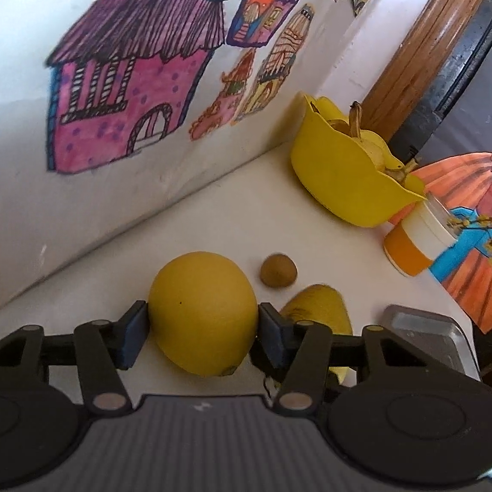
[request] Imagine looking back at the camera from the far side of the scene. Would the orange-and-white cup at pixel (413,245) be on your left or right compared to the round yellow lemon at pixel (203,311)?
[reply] Left.
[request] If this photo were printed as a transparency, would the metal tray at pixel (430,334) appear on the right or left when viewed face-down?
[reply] Left.
